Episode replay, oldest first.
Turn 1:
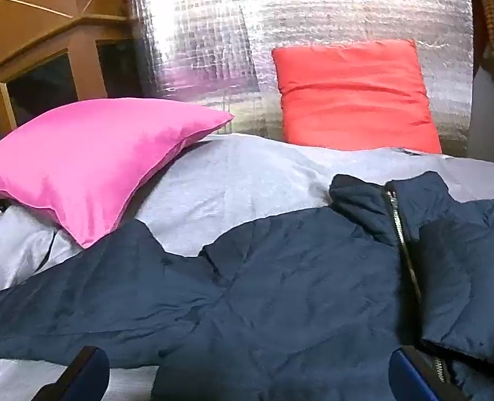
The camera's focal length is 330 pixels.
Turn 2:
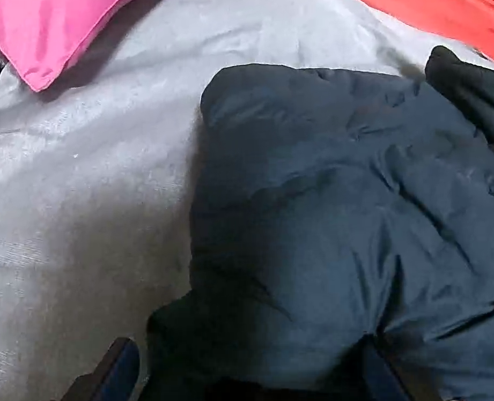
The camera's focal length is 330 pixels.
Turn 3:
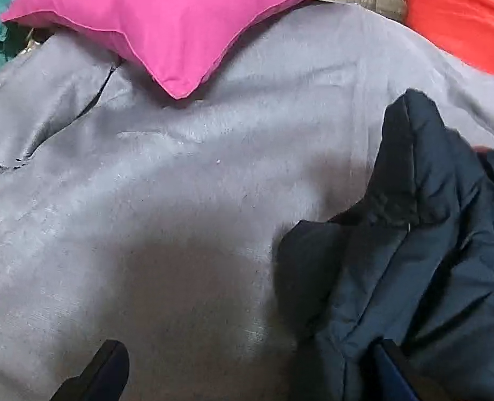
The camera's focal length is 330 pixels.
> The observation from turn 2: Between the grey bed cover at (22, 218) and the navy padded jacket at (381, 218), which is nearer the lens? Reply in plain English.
It's the navy padded jacket.
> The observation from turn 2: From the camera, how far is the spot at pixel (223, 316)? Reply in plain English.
I'd estimate 9.7 centimeters.
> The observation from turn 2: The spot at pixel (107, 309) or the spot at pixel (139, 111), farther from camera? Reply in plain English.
Looks like the spot at pixel (139, 111).
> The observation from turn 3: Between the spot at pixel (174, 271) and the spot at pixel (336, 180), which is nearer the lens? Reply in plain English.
The spot at pixel (174, 271) is closest.
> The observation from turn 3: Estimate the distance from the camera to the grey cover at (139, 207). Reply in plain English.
It's about 22.4 centimeters away.
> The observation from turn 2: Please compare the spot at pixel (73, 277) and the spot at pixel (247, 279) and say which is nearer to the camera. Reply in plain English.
The spot at pixel (247, 279) is in front.
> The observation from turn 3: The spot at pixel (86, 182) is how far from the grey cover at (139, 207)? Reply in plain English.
Roughly 6.2 centimeters in a straight line.
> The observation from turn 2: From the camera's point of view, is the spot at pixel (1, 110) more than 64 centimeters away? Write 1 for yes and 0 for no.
0
